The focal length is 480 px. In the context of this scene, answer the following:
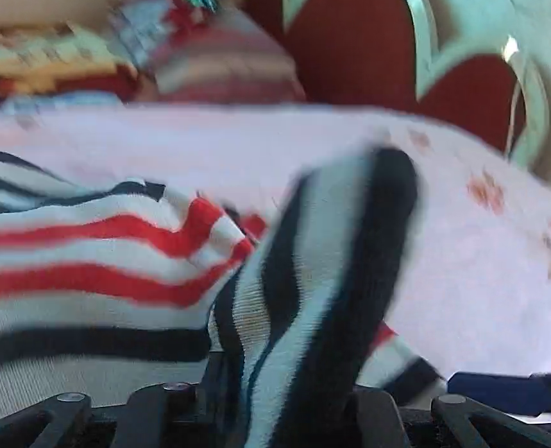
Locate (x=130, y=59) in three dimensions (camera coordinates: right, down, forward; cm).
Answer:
(-40.3, -46.7, 125.5)

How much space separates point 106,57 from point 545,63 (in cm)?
117.0

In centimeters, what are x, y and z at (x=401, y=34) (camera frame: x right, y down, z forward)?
(37.4, -56.5, 132.1)

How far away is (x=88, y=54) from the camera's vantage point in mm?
1190

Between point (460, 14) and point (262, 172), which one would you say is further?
point (460, 14)

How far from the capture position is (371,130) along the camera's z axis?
25.35 inches

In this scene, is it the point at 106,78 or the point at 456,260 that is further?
the point at 106,78

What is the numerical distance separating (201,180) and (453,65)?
104.3cm

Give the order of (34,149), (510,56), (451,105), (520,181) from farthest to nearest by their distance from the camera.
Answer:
(451,105)
(510,56)
(520,181)
(34,149)

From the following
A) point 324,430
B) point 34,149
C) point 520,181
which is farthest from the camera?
point 520,181

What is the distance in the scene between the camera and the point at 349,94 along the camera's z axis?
150.2 centimetres

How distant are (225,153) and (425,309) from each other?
0.245m

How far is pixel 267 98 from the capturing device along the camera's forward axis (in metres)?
1.361

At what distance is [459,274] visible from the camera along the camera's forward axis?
398 millimetres

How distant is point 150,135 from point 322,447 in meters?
0.411

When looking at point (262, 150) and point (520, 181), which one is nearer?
point (262, 150)

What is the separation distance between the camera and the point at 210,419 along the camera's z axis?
0.096 meters

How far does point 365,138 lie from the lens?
0.613 meters

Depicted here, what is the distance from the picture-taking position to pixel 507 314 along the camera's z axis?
366 mm

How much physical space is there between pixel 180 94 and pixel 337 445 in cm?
124.2

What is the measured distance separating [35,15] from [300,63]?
99.0 centimetres

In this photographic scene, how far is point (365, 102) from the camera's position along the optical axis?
1452 mm

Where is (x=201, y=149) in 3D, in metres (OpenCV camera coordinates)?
(-0.071, -0.072, 0.458)
